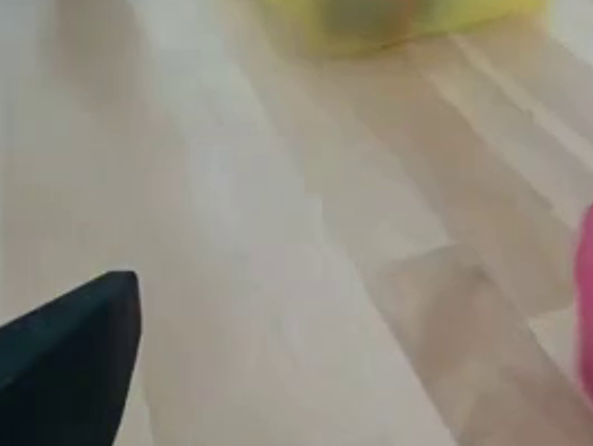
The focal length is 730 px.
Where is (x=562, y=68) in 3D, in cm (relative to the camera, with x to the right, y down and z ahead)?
(15.6, -9.1, 41.6)

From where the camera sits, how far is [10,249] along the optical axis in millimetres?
329

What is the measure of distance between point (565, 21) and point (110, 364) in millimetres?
439

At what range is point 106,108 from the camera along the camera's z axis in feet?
1.354

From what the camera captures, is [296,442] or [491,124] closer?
[296,442]

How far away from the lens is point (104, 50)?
467mm

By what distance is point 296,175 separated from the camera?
35.5cm

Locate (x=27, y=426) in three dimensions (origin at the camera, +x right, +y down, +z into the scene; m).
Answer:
(-0.027, 0.021, 0.076)

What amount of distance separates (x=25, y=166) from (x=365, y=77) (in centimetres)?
19.3

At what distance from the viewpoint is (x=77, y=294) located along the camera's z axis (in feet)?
0.318

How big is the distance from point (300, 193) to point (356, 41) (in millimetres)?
137

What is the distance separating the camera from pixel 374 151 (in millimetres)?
367

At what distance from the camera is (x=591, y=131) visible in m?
0.367

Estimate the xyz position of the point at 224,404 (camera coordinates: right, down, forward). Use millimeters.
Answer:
(-25, 63, 261)

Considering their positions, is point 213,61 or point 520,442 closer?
point 520,442

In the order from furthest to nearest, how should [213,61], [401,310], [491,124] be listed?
[213,61] > [491,124] > [401,310]

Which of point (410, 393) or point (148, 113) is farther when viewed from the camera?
point (148, 113)

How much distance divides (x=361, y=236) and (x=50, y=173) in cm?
16.3

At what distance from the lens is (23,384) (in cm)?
7.5

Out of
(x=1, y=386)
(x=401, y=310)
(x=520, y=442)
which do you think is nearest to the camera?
(x=1, y=386)

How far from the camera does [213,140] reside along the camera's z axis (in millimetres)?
383

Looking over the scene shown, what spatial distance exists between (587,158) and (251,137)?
0.557ft

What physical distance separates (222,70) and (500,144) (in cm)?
17.3
